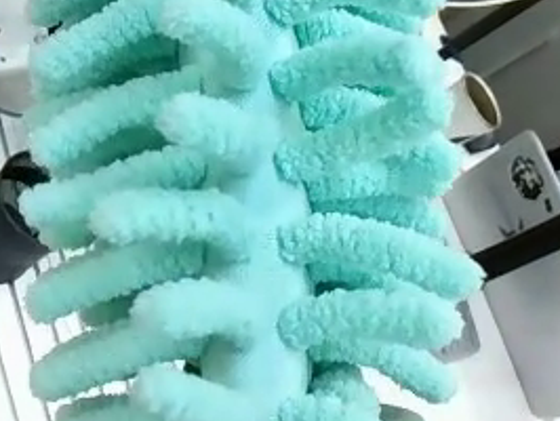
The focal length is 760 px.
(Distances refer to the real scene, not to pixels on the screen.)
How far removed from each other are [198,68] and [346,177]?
25 millimetres

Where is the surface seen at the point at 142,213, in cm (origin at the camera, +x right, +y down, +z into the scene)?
(-1.7, 0.0, 9.3)

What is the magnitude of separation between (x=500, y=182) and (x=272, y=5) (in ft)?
2.738

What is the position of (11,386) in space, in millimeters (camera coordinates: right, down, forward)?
(-221, 151, 602)

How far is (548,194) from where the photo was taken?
830 millimetres

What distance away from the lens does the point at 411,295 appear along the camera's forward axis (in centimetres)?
10.3

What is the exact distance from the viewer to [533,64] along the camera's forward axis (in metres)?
2.330

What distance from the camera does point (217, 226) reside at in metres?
0.094

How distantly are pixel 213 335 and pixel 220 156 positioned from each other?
0.023 metres

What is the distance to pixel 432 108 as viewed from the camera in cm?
10.0

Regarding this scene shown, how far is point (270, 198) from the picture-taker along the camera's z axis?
10.1 cm

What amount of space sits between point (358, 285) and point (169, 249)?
0.027m

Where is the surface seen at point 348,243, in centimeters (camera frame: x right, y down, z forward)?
(0.9, 0.4, 10.2)

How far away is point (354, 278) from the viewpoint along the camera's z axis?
105mm

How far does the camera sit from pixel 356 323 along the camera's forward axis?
101 mm

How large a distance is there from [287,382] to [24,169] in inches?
20.77

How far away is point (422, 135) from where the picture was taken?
0.102m
